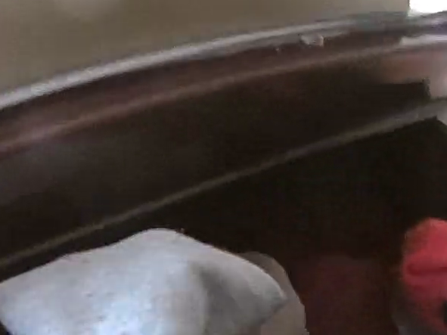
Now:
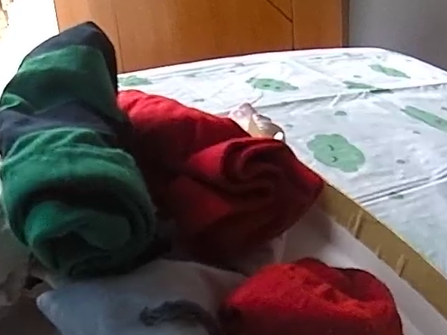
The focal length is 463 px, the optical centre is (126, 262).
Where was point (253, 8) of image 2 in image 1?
out of view
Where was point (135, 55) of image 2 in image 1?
out of view
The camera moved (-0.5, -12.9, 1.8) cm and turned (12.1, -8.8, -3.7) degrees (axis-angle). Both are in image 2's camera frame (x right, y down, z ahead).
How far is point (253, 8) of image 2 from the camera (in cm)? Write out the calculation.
In image 1: out of view, so can't triangulate
Depth by eye ≈ 87.0 cm
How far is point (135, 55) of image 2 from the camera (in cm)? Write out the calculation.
In image 1: out of view, so can't triangulate
Depth by eye ≈ 119.8 cm
